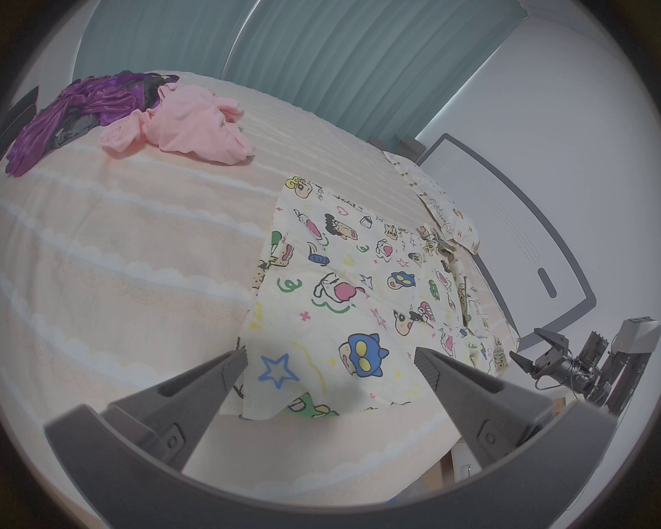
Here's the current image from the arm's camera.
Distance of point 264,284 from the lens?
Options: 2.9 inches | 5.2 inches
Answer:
5.2 inches
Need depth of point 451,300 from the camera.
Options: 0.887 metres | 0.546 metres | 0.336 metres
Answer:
0.336 metres
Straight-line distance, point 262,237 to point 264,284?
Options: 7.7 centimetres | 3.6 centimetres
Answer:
7.7 centimetres
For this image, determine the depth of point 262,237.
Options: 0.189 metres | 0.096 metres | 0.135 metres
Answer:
0.189 metres
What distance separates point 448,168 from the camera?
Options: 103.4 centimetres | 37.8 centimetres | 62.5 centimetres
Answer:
103.4 centimetres
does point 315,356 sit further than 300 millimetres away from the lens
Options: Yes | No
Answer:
No
